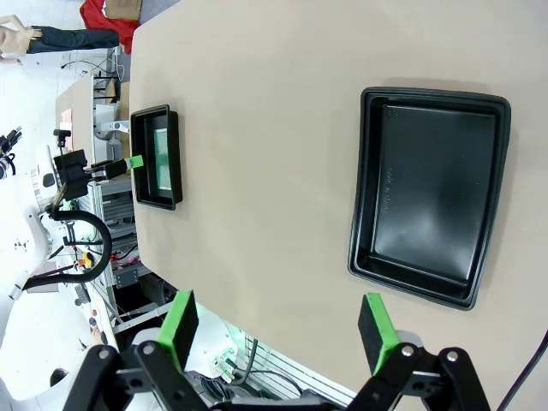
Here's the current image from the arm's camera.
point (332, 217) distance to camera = 352 mm.
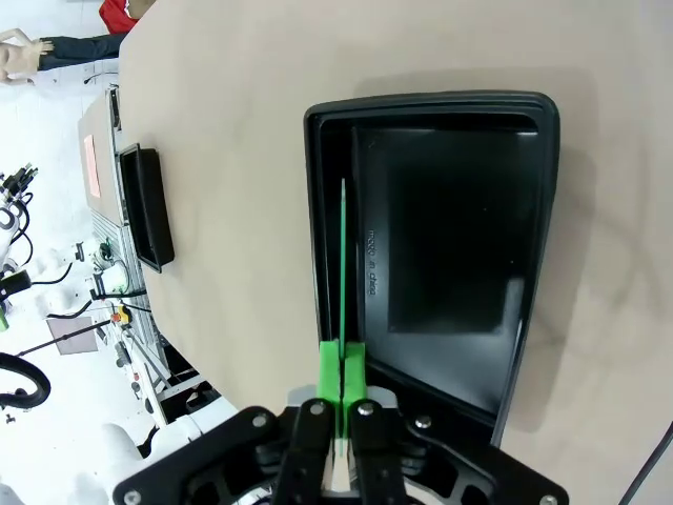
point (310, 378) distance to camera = 335 mm.
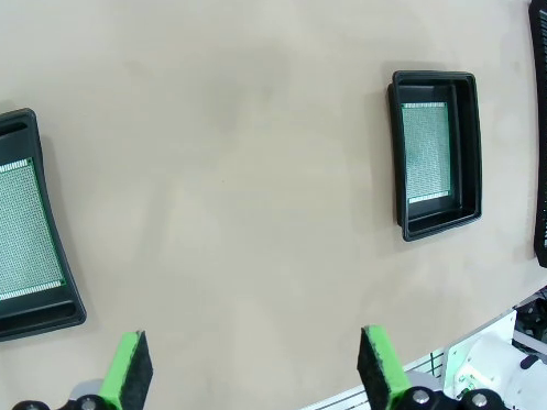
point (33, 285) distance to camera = 315 mm.
